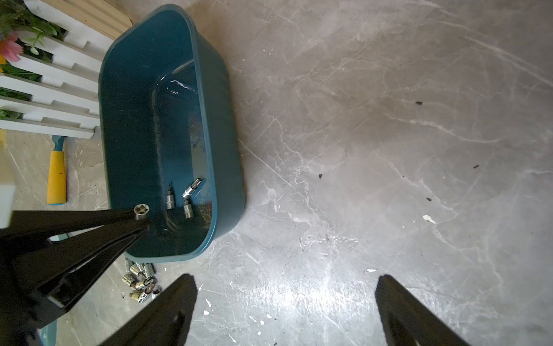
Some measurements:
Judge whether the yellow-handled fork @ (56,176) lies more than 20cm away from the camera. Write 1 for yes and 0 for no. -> 1
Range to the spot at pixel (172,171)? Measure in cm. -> 28.6cm
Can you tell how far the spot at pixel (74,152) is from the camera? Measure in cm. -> 40.0cm
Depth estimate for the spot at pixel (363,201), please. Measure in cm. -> 19.2cm
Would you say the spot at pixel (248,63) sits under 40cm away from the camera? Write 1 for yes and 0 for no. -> 1
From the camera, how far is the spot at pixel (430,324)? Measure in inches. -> 2.5in
